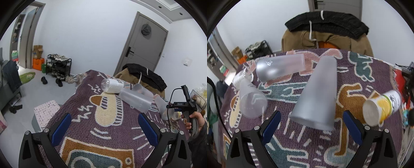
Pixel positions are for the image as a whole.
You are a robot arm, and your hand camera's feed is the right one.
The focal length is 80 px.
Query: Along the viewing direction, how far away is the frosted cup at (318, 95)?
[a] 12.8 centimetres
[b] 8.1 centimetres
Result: a
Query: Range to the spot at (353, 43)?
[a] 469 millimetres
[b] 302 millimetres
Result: b
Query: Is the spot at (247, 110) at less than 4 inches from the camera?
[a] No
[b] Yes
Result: a
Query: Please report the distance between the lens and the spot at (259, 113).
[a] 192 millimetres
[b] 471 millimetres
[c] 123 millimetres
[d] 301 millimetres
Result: a
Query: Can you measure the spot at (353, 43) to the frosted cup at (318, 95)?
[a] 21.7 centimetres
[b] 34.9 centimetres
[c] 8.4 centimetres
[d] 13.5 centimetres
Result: b
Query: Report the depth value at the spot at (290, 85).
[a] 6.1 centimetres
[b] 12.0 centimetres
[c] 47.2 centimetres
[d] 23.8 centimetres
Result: d
